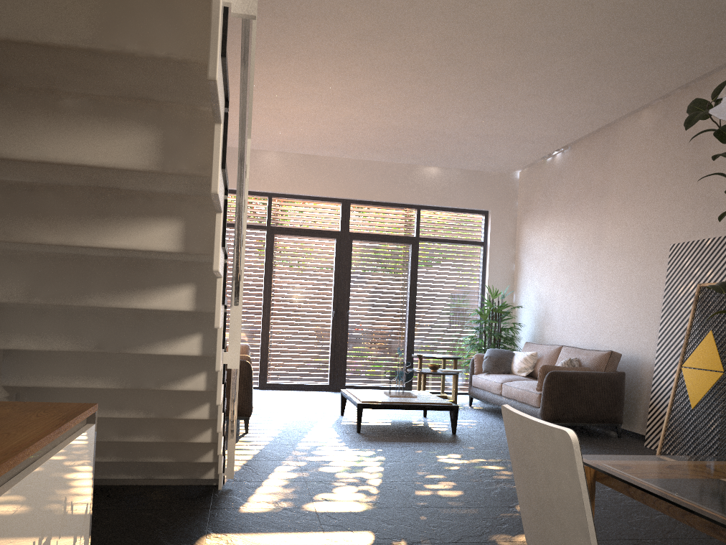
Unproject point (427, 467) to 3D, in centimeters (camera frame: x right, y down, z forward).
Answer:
(50, 151, 485)

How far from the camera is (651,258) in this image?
6666 mm

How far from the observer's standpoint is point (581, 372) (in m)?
6.54

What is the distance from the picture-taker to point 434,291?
32.6 feet

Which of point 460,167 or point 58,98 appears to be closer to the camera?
point 58,98

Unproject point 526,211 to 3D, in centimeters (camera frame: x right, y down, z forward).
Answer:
(250, -92, 975)

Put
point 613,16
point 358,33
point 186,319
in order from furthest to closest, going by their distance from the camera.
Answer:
point 358,33
point 613,16
point 186,319

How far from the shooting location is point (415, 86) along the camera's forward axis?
249 inches

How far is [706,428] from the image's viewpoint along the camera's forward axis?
17.8ft

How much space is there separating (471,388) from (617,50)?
4.67 meters

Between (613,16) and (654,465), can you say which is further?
(613,16)

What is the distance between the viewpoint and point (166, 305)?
212 cm

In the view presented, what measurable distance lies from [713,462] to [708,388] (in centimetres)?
371

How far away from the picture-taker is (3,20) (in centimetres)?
125

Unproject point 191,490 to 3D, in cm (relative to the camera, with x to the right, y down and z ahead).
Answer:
(-108, 137, 392)

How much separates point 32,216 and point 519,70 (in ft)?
16.2

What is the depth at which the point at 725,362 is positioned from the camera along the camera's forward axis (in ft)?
17.2

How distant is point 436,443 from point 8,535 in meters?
5.13

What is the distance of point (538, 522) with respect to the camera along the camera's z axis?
63.1 inches

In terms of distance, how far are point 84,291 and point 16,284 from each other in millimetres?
204

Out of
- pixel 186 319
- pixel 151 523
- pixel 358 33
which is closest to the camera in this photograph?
pixel 186 319

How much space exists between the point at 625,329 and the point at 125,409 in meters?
5.75

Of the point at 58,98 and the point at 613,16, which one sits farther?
the point at 613,16
